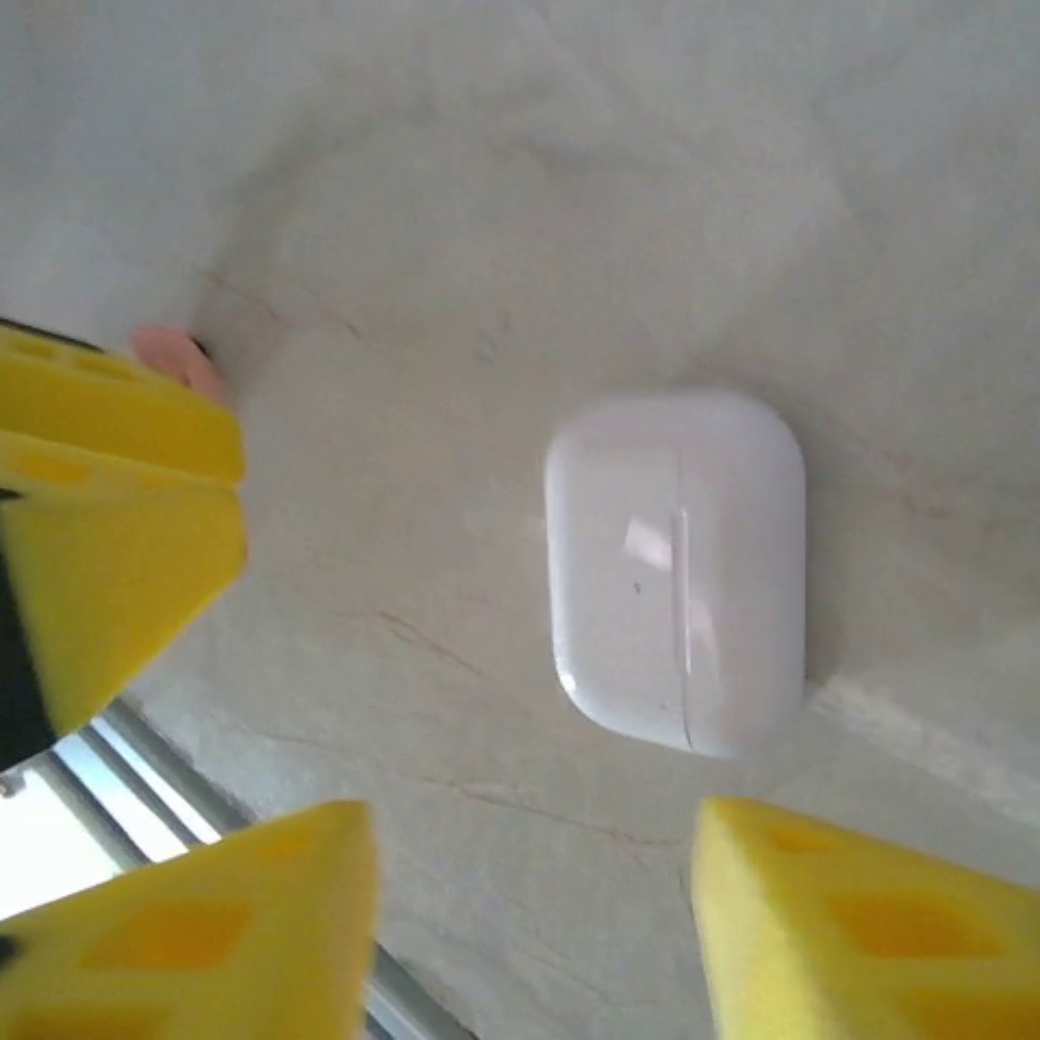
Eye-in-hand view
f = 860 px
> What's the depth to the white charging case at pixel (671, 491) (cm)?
About 13.0 centimeters
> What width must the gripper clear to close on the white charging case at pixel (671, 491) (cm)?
About 4.2 centimeters
